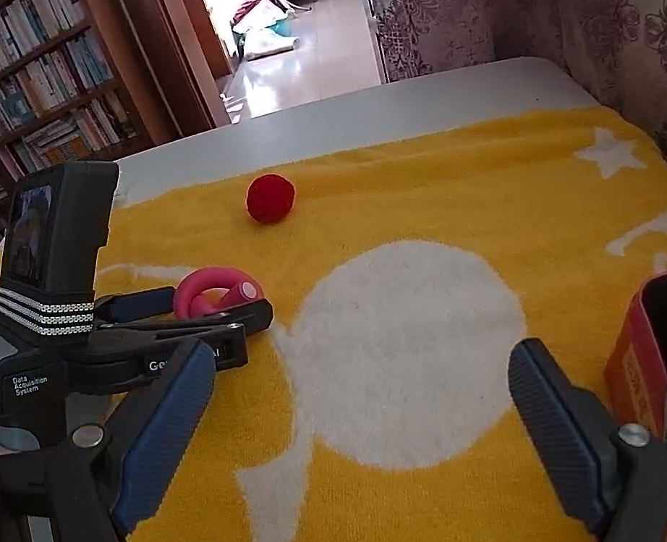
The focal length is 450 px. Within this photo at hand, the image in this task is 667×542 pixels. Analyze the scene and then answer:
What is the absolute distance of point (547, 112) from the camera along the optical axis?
0.34m

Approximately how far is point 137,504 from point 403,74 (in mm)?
864

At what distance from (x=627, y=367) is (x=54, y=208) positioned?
251 millimetres

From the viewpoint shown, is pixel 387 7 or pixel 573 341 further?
pixel 387 7

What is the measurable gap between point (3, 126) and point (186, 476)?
6.253 feet

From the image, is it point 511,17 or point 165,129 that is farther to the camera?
point 165,129

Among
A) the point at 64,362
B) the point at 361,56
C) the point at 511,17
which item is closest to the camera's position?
the point at 64,362

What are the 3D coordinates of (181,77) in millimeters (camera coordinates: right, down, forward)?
(-603, -732, 1535)

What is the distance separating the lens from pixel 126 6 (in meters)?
1.29

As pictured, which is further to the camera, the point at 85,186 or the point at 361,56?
the point at 361,56

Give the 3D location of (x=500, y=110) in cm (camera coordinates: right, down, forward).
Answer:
(16.4, -15.6, 39.4)

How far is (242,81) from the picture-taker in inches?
104.90

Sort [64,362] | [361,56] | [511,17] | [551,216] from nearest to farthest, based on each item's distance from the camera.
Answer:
[64,362], [551,216], [511,17], [361,56]

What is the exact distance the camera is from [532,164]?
0.31 meters

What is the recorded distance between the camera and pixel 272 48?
2783 millimetres

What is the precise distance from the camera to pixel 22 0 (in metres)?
1.08

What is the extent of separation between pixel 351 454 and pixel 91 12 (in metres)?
1.55

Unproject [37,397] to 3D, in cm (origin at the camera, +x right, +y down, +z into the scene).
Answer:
(-12.0, 5.5, 14.7)

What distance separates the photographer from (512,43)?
477 millimetres

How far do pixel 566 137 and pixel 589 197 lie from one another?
0.07 metres

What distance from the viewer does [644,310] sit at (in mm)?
145

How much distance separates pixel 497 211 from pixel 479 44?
1.003ft

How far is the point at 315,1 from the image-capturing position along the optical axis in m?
3.66
